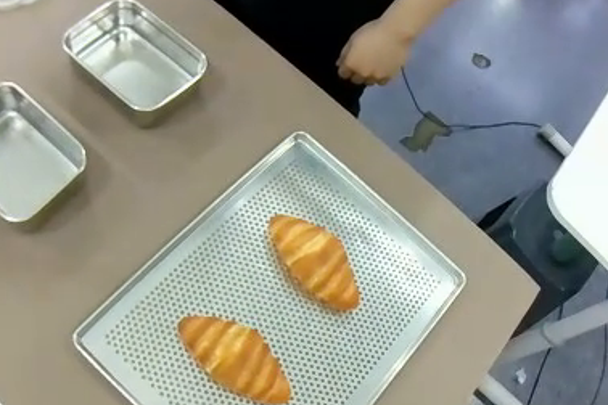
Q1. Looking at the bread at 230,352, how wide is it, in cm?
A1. Approx. 6.9 cm

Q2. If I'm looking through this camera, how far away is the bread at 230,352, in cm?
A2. Approx. 61.4 cm

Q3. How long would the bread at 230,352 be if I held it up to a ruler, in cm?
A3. Approx. 12.5 cm

